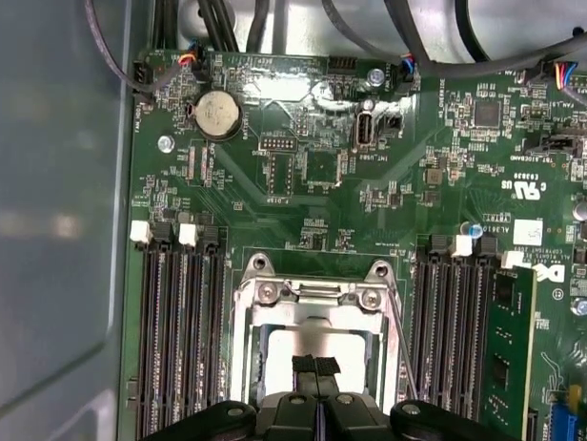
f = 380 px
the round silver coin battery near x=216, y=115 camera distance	16.7cm
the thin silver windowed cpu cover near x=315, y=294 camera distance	16.8cm
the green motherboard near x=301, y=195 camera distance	17.3cm
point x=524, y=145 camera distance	17.2cm
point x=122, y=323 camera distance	17.2cm
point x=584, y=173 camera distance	17.2cm
